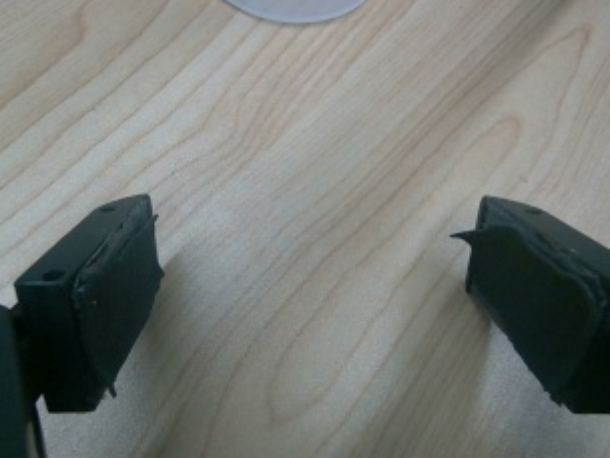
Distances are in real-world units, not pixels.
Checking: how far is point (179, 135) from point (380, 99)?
approximately 5.9 centimeters
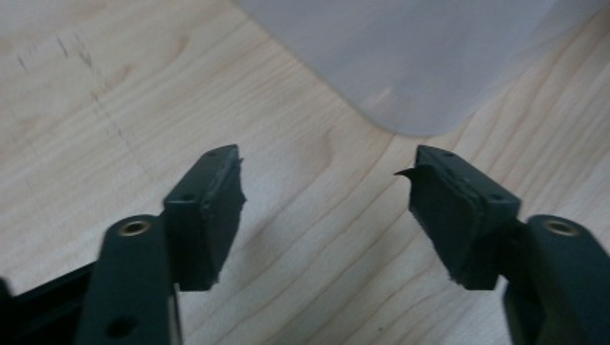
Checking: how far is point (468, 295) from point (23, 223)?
approximately 16.5 centimeters
